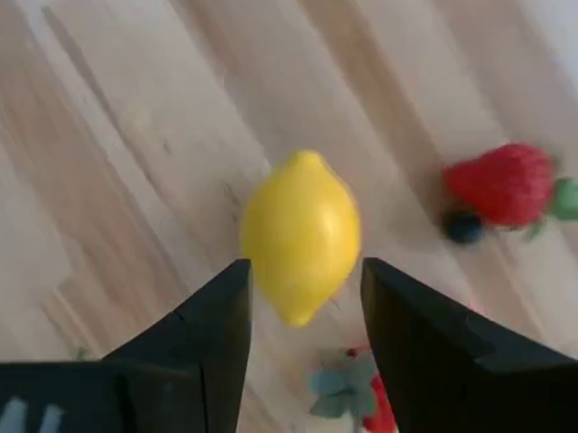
Scanning the image column by column from right to left, which do you reach first, the strawberry located at <507, 186> or the lemon located at <302, 234>? The strawberry
Of the strawberry located at <507, 186> and the lemon located at <302, 234>, how many sit further left in the photo than the lemon located at <302, 234>: none or one? None
